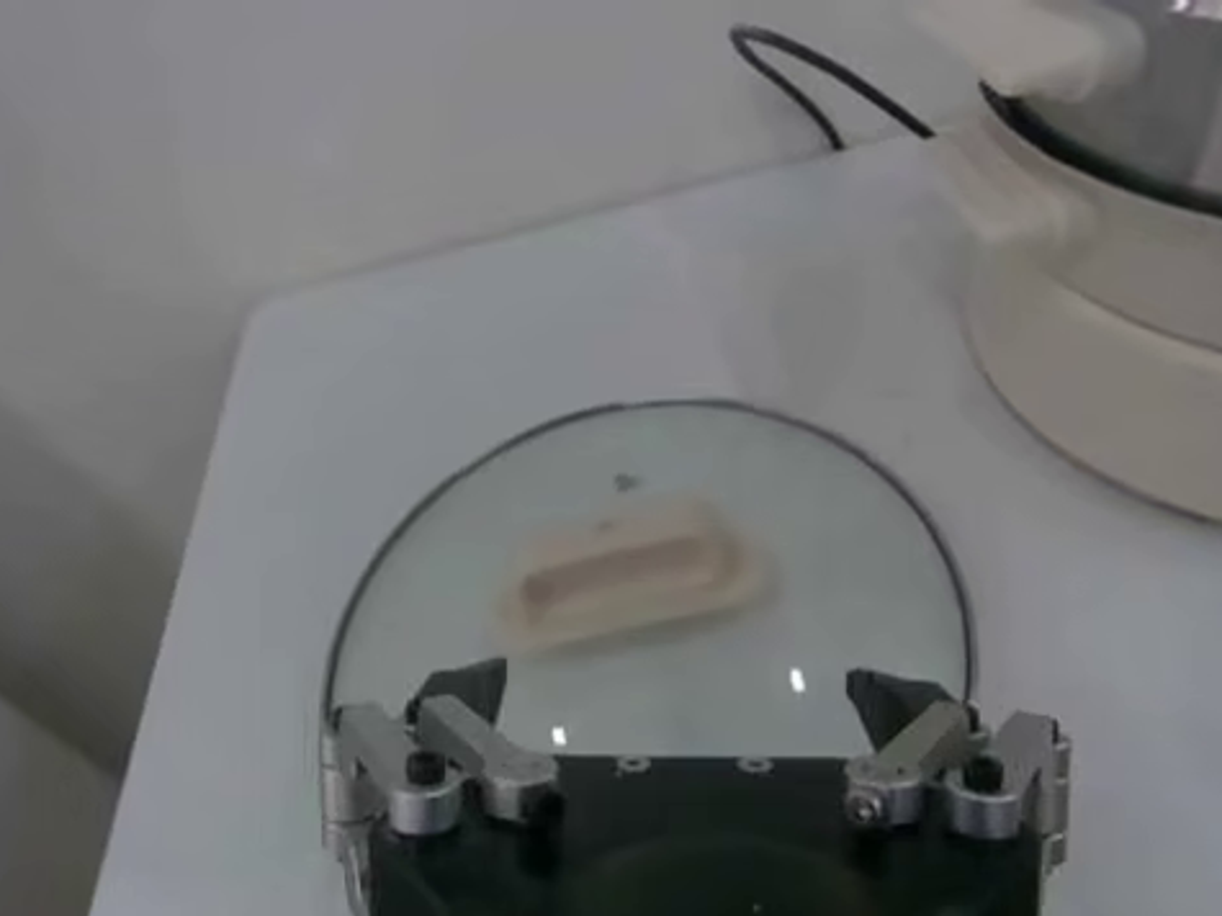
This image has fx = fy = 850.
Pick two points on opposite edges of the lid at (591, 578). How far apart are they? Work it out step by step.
Real size ≈ 27.2 cm
Endpoints: (364, 578), (958, 578)
Size in the image = 958 − 364 = 594 px
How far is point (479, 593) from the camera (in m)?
0.391
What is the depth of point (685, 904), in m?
0.126
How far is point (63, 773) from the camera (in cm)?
65.1
